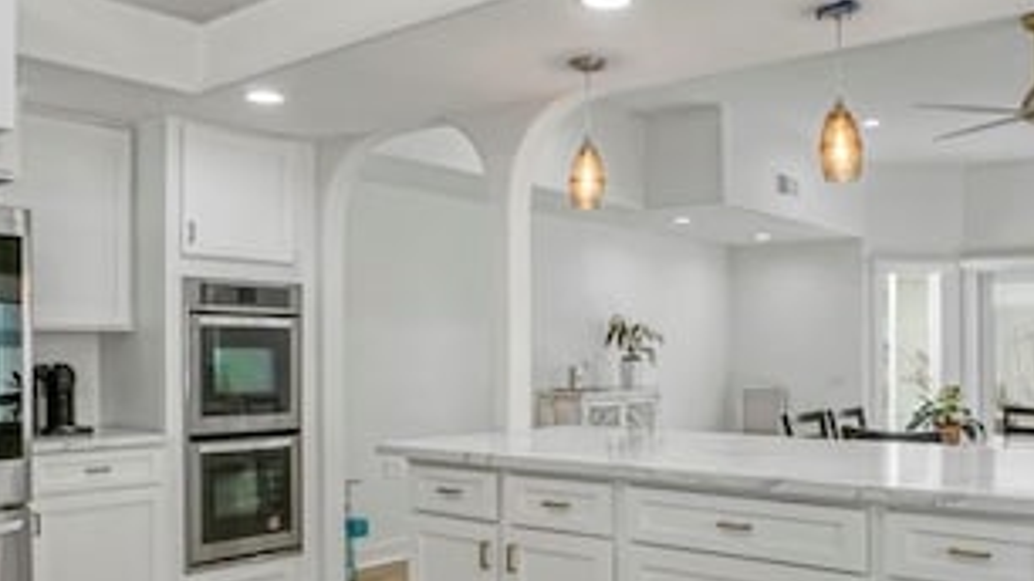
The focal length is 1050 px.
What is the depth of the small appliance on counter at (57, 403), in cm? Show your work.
Endpoints: (60, 361), (60, 435)
Real size ≈ 29.9 cm
Size in pixels = 435 − 361 = 74 px
Depth = focal length × real size ÷ size in pixels = 1050 × 29.9 ÷ 74 = 424.3 cm
